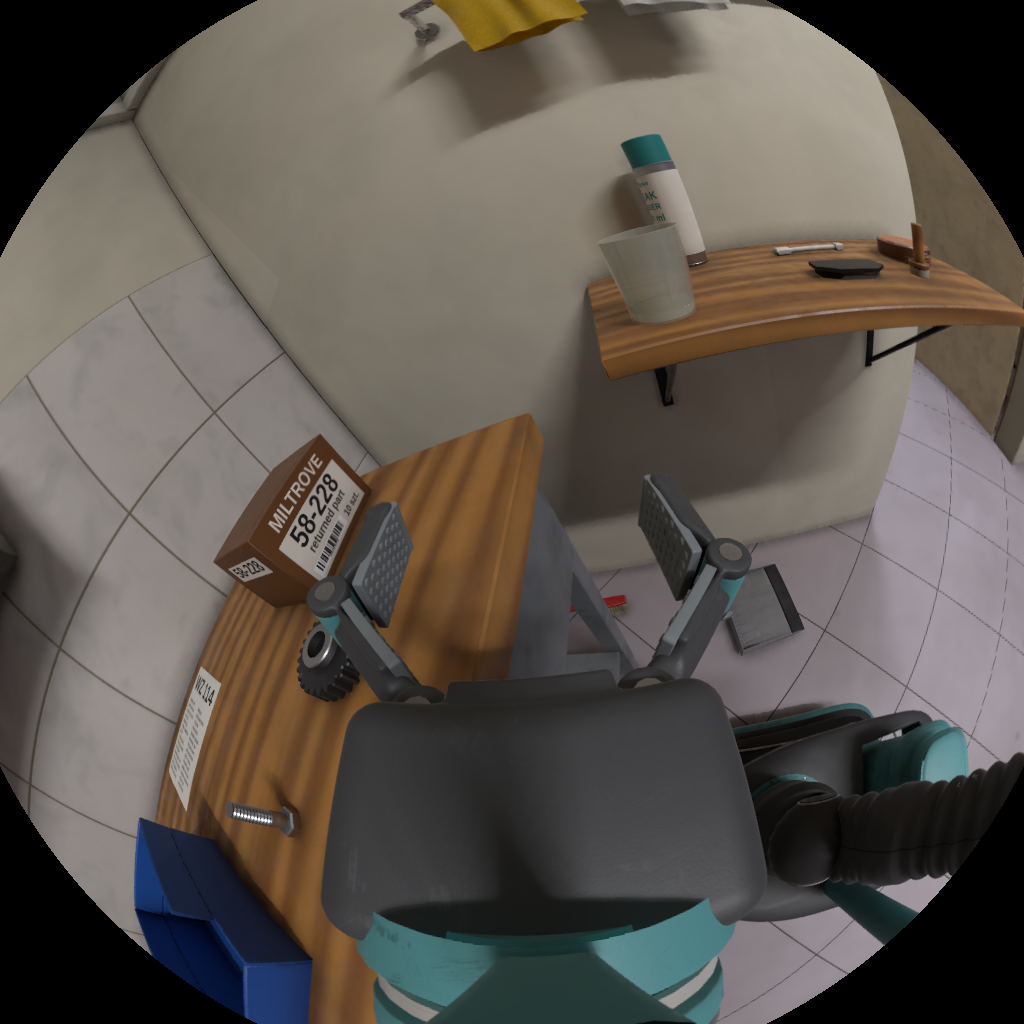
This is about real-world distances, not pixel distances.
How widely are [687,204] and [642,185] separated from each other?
2.71 inches

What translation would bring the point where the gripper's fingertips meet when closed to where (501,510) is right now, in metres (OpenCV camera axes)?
(-0.012, -0.001, 0.130)

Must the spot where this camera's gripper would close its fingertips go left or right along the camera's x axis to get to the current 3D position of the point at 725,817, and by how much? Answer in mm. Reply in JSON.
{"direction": "right", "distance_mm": 27}

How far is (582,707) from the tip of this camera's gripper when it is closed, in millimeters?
93

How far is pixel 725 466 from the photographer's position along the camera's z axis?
75.0 cm

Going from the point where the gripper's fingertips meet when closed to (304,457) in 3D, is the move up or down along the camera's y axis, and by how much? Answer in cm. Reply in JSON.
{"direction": "up", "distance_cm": 5.8}

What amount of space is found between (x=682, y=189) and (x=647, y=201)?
0.190 ft

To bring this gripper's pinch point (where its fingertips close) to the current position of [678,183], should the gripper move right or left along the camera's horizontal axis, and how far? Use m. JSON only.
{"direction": "right", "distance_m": 0.226}

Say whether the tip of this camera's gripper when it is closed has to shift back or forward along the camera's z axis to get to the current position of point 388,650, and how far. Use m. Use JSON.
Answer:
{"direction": "back", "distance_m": 0.059}

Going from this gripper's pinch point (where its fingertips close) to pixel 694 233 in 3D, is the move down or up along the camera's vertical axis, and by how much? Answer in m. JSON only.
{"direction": "up", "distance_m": 0.400}

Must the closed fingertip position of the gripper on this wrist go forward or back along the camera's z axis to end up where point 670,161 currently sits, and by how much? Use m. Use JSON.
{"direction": "forward", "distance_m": 0.120}

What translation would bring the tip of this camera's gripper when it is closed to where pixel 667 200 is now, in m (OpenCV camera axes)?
(0.210, -0.429, 0.165)

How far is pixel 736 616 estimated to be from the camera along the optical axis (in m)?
0.837

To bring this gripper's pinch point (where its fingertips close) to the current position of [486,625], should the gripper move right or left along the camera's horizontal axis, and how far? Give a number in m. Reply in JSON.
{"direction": "left", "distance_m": 0.020}

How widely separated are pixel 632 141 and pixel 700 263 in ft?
0.687

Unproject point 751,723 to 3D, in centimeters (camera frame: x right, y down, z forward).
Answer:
(62.5, 55.2, 62.6)

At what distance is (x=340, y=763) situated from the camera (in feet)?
0.144

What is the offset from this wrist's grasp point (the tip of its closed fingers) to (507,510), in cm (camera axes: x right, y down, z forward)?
(-0.7, -0.1, 12.7)

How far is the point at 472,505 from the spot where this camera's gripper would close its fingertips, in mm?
157

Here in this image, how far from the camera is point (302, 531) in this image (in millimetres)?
299
